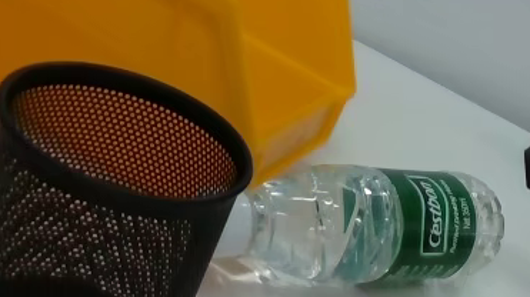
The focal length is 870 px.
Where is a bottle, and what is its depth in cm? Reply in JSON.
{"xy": [323, 223], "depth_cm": 41.5}
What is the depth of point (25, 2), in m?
0.433
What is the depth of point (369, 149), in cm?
62.3
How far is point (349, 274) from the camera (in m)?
0.426
